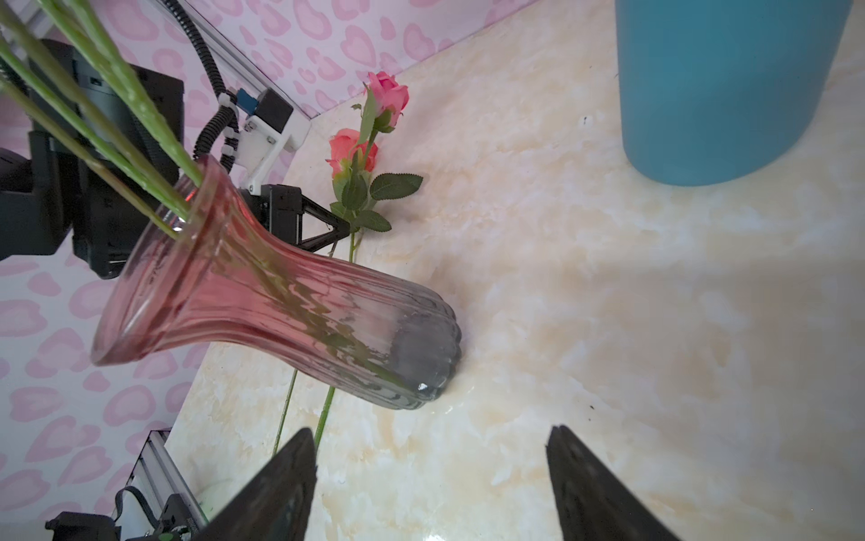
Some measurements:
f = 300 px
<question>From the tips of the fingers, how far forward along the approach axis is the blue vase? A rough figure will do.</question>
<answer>105mm.</answer>
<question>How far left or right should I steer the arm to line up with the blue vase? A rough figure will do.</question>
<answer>Right: 142mm.</answer>
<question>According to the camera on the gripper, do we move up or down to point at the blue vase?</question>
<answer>Up.</answer>
